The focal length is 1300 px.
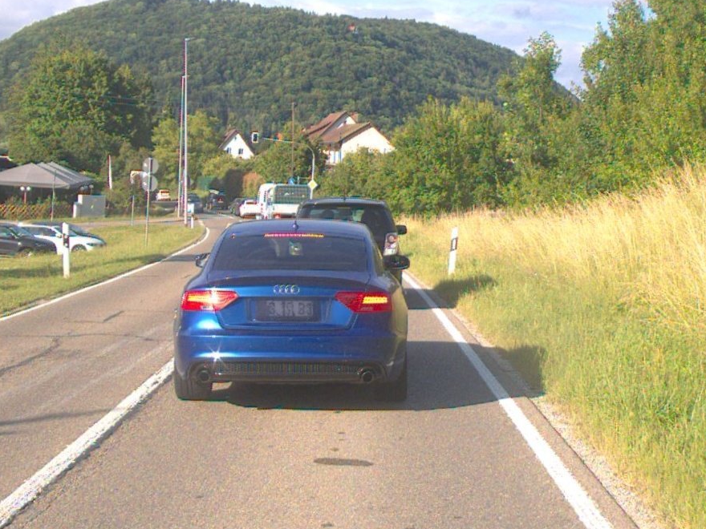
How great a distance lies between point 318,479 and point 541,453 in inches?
61.2

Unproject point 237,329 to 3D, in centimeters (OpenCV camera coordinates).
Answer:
(-82, 45, 938)

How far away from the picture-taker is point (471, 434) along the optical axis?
8725 millimetres

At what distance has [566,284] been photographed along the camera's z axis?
20190 millimetres

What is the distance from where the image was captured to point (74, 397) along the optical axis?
33.8 feet

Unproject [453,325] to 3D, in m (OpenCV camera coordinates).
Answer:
(1.31, 0.76, 16.86)

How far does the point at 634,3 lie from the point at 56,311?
27873mm

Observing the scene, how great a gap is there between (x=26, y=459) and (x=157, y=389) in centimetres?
287

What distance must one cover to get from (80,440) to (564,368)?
467cm

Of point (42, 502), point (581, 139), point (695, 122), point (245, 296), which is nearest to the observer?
point (42, 502)

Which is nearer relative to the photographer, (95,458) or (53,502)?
(53,502)

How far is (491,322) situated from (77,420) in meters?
7.93

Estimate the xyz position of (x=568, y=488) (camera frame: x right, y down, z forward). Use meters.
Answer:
(1.18, 1.17, 7.11)

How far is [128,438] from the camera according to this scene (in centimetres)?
861

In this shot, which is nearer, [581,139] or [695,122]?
[695,122]

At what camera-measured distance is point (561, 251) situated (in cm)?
2210

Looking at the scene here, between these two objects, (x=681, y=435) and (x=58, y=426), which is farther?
(x=58, y=426)

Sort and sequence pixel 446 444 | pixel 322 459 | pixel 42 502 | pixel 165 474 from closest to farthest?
pixel 42 502
pixel 165 474
pixel 322 459
pixel 446 444

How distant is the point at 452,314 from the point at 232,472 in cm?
1113

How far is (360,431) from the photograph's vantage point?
29.2 feet

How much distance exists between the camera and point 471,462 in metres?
7.82

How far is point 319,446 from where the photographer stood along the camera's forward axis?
27.4ft

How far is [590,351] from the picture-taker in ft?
39.4
